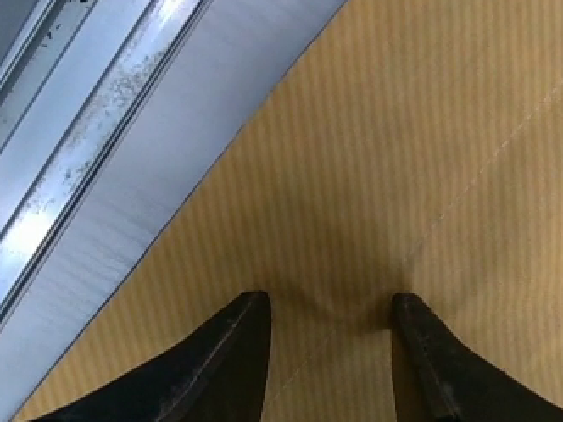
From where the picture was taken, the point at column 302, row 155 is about 148 mm away.
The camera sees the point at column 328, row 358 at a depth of 155 mm.
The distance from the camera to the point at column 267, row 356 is 148 mm.
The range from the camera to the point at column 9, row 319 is 158 mm.
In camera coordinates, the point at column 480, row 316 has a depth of 153 mm.
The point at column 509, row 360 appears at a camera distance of 152 mm.
